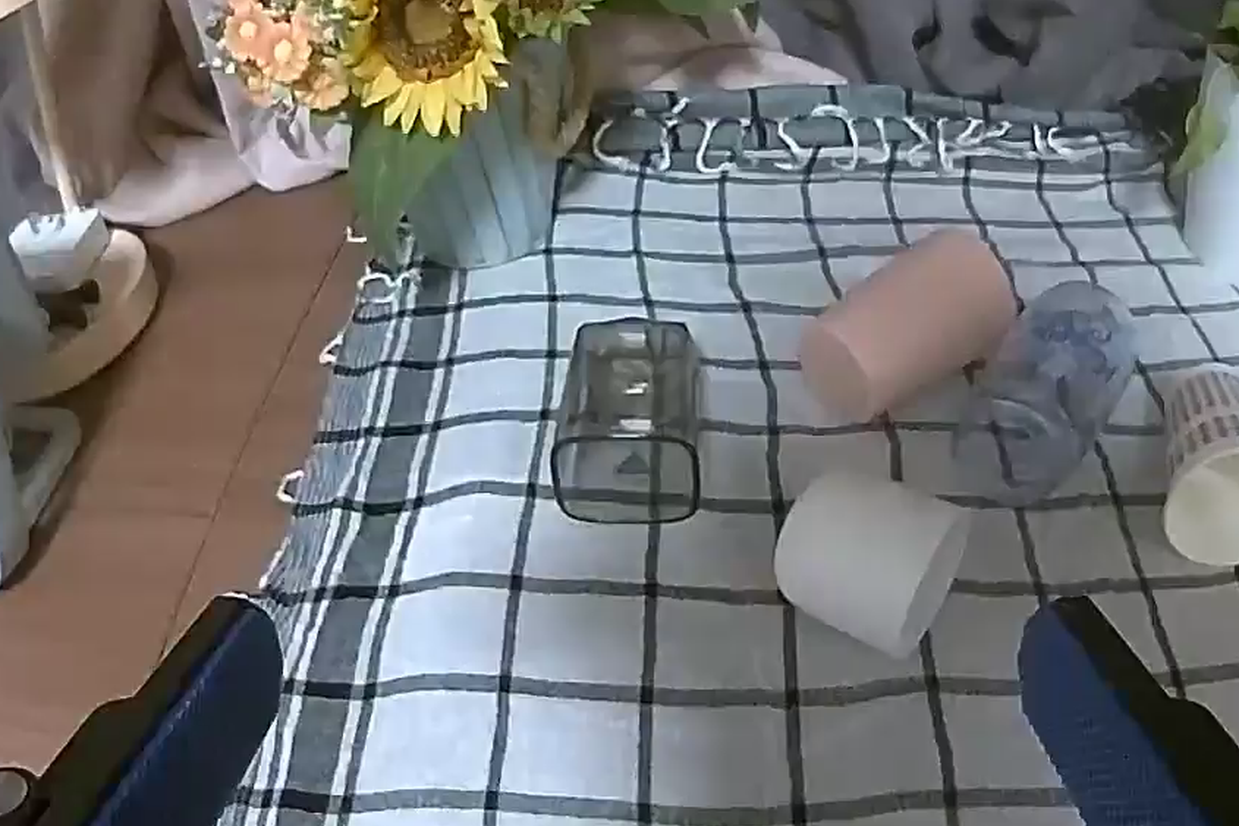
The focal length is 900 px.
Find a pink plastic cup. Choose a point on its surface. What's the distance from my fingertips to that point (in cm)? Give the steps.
Where the fingertips would meet: at (645, 582), depth: about 13.1 cm
Pink plastic cup: at (905, 322), depth: about 44.7 cm
Forward = object depth - fingertip depth = 44.7 - 13.1 = 31.6 cm
Right of the fingertips: about 13.2 cm
Down from the fingertips: about -4.8 cm
Total distance = sqrt(forward^2 + right^2 + down^2) = sqrt(31.6^2 + 13.2^2 + (-4.8)^2) = 34.6 cm
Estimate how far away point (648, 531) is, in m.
0.42
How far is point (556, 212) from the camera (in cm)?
64.2
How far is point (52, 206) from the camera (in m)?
0.63
